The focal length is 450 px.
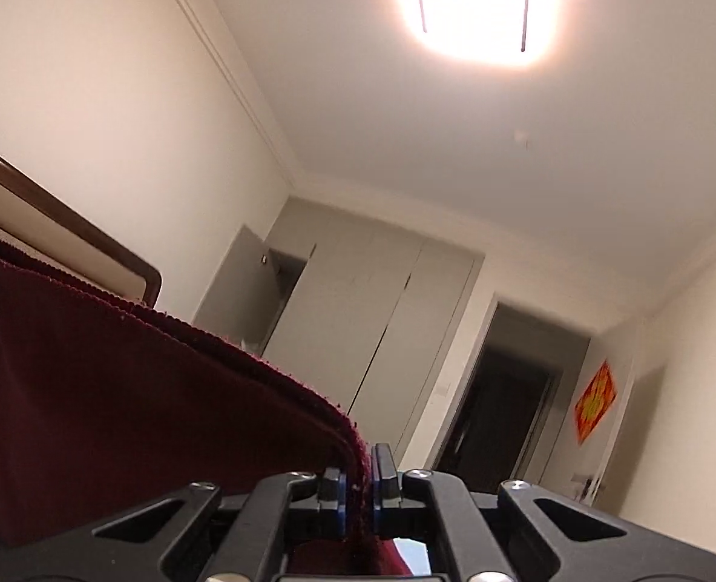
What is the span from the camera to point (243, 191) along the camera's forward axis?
3.393 metres

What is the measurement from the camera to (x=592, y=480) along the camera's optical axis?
1.988 m

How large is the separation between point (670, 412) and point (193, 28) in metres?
3.619

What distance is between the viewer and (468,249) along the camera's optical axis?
3455 mm

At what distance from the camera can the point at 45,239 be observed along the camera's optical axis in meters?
1.721

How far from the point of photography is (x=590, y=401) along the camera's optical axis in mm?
2515

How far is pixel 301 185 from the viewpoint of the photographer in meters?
3.956

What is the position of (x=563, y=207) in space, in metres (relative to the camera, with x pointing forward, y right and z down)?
(2.782, 1.377, -0.595)

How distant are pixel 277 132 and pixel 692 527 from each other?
3727mm

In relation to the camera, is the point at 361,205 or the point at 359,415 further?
the point at 361,205

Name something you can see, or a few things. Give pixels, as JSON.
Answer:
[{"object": "dark red knitted cloth", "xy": [124, 400]}]

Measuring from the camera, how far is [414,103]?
2.585 m

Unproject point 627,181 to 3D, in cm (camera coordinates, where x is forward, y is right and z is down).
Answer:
(224.0, 155.8, -68.7)

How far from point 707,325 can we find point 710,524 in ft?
3.810

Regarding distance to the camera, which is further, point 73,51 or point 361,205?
point 361,205

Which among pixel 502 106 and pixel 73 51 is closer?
pixel 73 51

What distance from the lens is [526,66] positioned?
1.929m

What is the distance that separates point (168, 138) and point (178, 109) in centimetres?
19.1
